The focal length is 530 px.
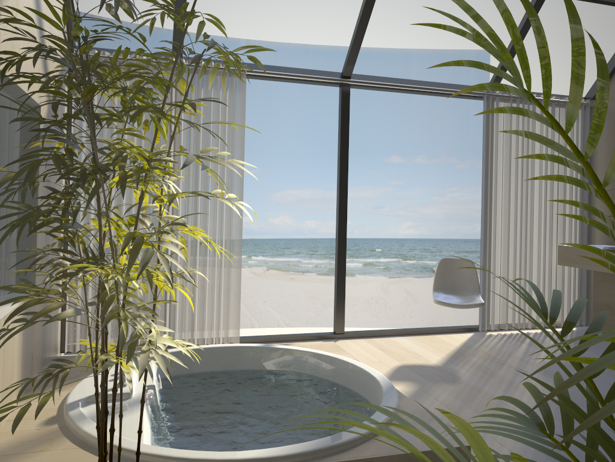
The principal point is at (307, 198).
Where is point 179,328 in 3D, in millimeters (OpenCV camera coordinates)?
(-932, 941, 3865)

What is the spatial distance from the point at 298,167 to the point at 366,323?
4740 mm

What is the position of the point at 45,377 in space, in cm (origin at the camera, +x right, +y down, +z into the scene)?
(-64, 44, 131)

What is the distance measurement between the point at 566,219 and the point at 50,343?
4.29 meters

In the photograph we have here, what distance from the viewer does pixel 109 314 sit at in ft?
3.95

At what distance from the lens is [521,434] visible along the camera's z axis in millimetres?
768

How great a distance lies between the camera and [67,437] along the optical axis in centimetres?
212

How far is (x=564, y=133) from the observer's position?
60 centimetres

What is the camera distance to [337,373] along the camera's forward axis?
10.4ft

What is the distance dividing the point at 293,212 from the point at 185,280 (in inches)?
529

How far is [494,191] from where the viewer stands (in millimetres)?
4594

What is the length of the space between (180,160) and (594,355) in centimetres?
338

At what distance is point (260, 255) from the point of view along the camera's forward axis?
47.7 feet

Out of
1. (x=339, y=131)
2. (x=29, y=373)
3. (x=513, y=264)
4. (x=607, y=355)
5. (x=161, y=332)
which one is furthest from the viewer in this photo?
(x=513, y=264)

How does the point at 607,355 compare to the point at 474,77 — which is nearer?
the point at 607,355

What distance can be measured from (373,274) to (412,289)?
1190 mm

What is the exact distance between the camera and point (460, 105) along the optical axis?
14918 mm

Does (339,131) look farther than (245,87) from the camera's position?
Yes

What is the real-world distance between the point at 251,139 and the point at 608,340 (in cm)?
1429

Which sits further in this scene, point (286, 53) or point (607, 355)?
point (286, 53)

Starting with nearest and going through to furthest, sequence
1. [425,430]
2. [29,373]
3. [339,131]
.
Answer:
[425,430], [29,373], [339,131]

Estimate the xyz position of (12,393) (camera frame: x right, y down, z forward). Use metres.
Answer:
(-1.31, 0.86, 2.36)

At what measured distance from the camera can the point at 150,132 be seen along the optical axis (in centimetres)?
375
